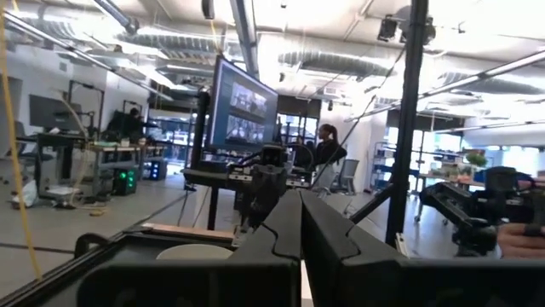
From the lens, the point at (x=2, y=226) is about 3.0m away.
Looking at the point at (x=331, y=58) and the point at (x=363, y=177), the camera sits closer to the point at (x=331, y=58).
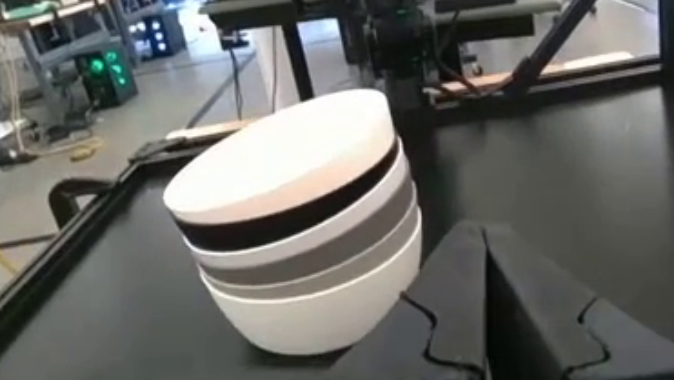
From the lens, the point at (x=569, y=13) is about 0.7m away.
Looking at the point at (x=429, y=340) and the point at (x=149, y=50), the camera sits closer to the point at (x=429, y=340).
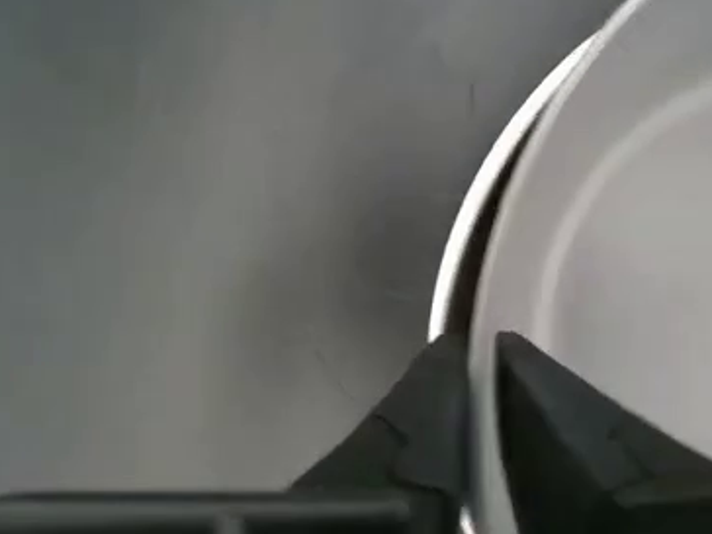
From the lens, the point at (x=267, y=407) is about 0.2m away.
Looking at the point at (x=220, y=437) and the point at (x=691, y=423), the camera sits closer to the point at (x=691, y=423).
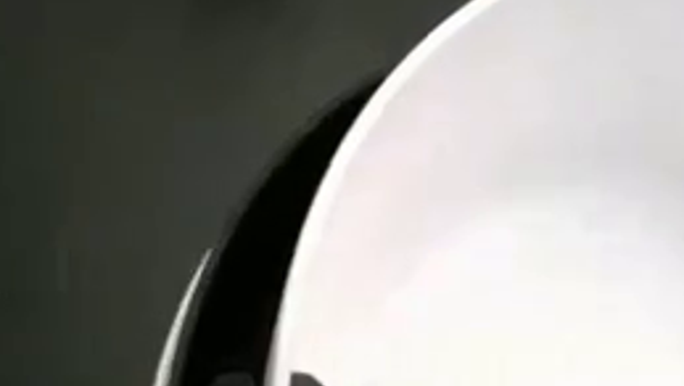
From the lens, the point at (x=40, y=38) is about 0.3m away.
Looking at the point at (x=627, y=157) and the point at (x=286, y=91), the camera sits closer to the point at (x=627, y=157).
